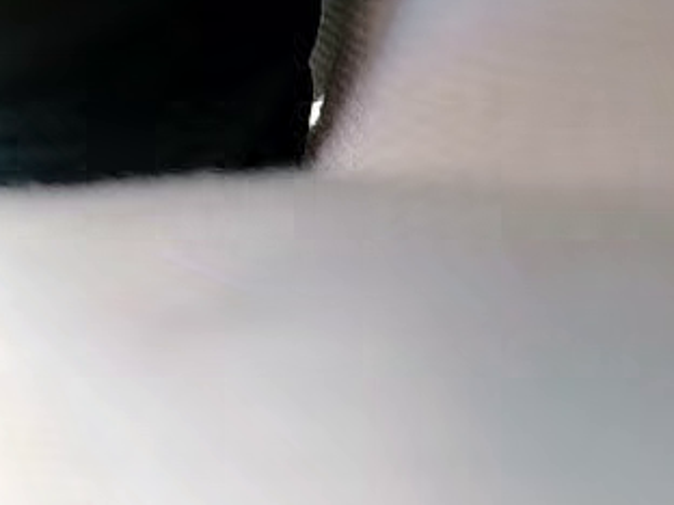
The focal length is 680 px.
From where the picture was taken, the surface at (x=245, y=303) is about 9.9 cm away.
Of the surface at (x=461, y=415) and the surface at (x=655, y=305), the more remote from the camera is the surface at (x=461, y=415).
From the viewpoint of this photo, the surface at (x=441, y=266) is 9.5 cm away.
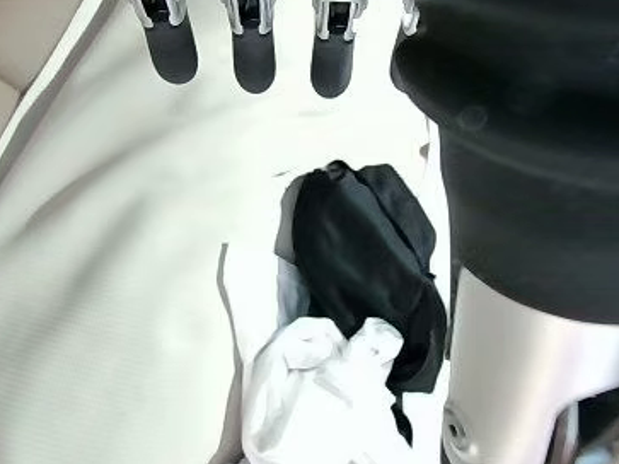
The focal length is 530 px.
From where the picture was taken, the surface at (x=462, y=372) is about 8.1 cm away.
Of the surface at (x=418, y=154) and the surface at (x=152, y=403), the more remote from the camera is the surface at (x=418, y=154).
From the viewpoint of this photo, the surface at (x=103, y=249) is 40.3 cm away.
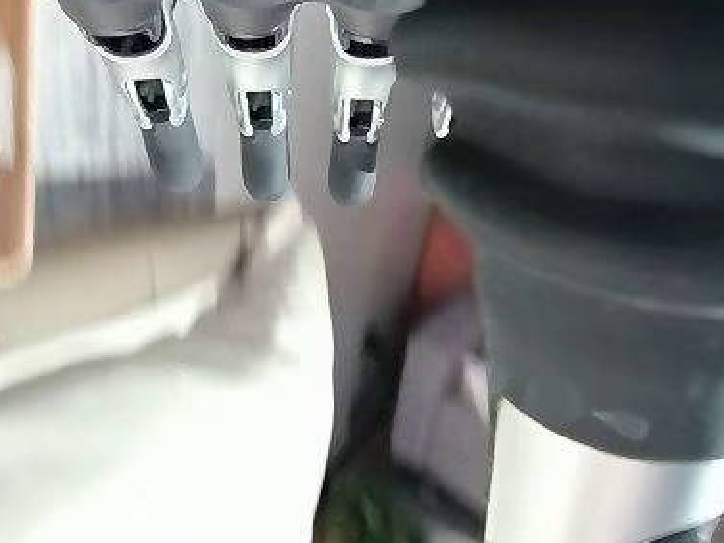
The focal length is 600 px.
From where the picture was taken, the surface at (x=354, y=169) is about 17.2 cm away.
Of the surface at (x=694, y=137) and the surface at (x=66, y=108), the more remote from the camera is the surface at (x=66, y=108).
From the viewpoint of this photo, the surface at (x=634, y=532) is 7.5 cm away.
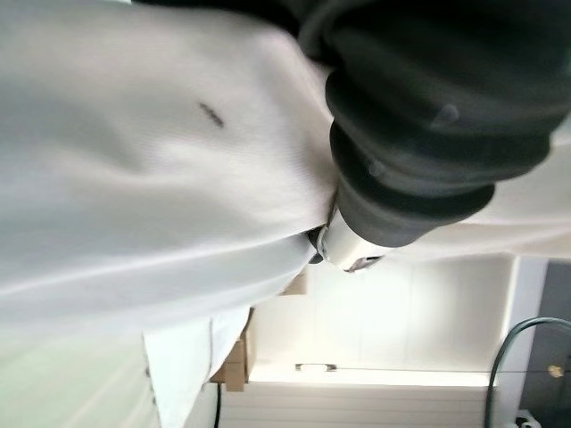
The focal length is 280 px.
From where the picture was taken, the surface at (x=484, y=72) is about 5.0 cm away.
Of the surface at (x=26, y=157) and the surface at (x=510, y=134), the more remote from the camera is the surface at (x=26, y=157).
From the viewpoint of this photo, the surface at (x=31, y=245) is 10.6 cm away.
